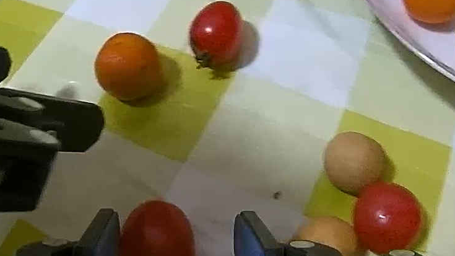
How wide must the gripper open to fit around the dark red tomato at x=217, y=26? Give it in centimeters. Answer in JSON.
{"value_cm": 2.5}

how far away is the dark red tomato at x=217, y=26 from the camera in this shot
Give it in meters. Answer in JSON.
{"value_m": 0.218}

